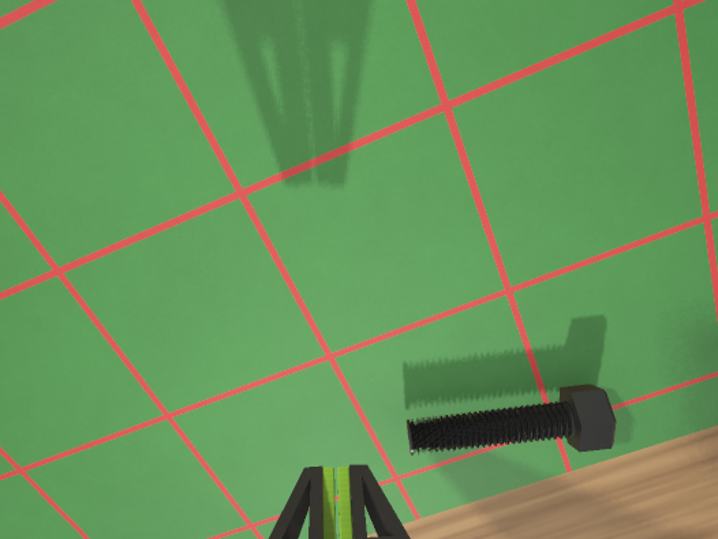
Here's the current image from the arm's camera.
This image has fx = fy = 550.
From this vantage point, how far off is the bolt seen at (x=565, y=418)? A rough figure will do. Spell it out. Fifteen centimetres
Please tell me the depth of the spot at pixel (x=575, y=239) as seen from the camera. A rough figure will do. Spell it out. Thirteen centimetres
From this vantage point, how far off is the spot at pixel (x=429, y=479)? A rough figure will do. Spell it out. Seventeen centimetres
